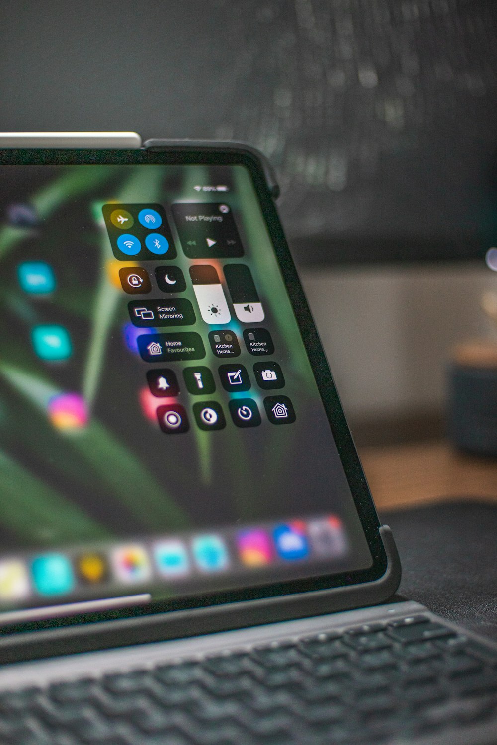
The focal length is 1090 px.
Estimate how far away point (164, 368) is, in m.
0.467
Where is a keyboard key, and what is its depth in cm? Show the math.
Position in the image: (419, 632)
Edge pixels: (387, 633), (453, 631)
Size in the image = √((453 − 387)² + (633 − 631)²) = 66 px
Real size ≈ 2.5 cm
Depth = focal length × real size ÷ size in the image = 1090 × 2.5 ÷ 66 = 41.3 cm
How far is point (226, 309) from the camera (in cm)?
49.0
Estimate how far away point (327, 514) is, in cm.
46.4
